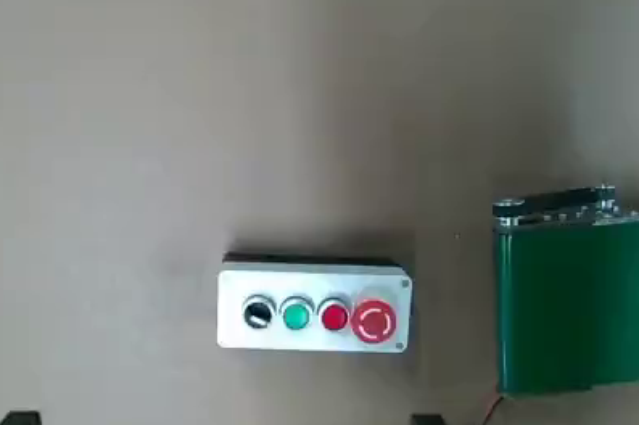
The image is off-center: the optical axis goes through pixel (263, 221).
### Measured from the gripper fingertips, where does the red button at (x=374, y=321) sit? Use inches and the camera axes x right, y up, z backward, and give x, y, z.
[4.0, -1.3, -14.8]

